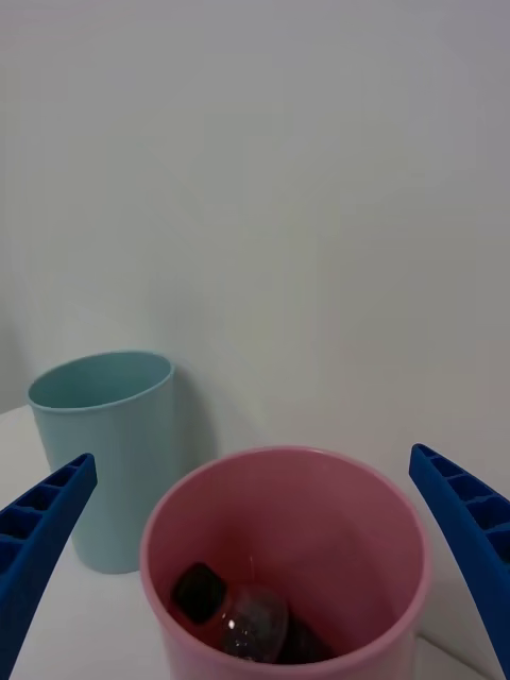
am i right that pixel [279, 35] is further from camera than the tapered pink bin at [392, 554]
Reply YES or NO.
YES
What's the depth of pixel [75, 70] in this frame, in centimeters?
The camera is 51.9 centimeters from pixel [75, 70].
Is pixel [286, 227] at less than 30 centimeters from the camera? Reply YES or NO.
NO
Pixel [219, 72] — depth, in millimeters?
382 millimeters.
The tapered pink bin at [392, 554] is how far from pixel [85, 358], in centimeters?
Somewhere around 43.7 centimeters.
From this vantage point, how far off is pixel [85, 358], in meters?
It's about 0.554 meters away.
